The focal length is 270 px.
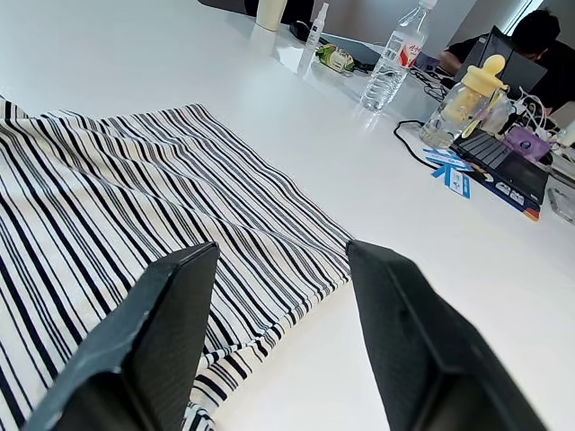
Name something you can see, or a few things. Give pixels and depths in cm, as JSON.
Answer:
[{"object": "baby bottle", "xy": [463, 104], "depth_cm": 61.7}, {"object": "box", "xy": [519, 199], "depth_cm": 62.6}]

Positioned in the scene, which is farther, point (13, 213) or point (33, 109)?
point (33, 109)

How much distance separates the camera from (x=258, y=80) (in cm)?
54.4

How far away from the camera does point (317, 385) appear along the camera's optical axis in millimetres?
197

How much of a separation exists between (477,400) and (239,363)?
15.8 cm

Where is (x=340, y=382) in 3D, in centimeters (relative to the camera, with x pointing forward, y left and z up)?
(20.5, -4.0, -11.3)

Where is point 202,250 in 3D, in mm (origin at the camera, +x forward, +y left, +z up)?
(91, 28, -7)

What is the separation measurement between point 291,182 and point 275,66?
0.430 metres

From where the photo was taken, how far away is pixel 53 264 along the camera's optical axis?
17.7cm

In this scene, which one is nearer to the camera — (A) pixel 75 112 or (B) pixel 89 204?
(B) pixel 89 204

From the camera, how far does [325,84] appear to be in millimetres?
682

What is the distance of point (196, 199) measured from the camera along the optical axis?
0.265 meters

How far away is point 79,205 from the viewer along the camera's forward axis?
0.210 m

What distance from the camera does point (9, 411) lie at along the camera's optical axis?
5.04 inches

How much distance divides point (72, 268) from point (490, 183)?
0.766 meters

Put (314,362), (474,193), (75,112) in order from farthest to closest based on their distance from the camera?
1. (474,193)
2. (75,112)
3. (314,362)

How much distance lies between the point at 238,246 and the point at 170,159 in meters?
0.132

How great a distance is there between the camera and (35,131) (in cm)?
23.6
